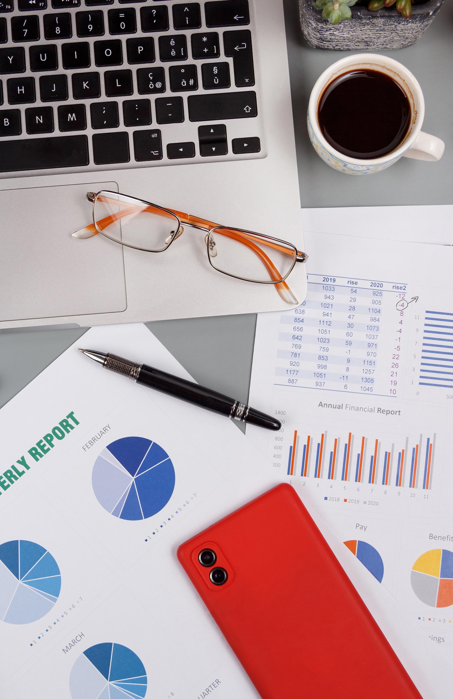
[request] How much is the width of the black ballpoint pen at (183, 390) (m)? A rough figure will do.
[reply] About 0.01 meters across.
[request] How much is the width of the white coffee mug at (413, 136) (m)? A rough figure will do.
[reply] About 0.08 meters across.
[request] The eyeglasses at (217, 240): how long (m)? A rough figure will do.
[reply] Around 0.13 meters long.
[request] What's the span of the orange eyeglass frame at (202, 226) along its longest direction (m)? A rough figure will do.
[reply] 0.13 meters end to end.
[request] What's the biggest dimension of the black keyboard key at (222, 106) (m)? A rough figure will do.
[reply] About 0.04 meters.
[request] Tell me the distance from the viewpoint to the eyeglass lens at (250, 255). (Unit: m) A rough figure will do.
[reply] I'd estimate 0.39 meters.
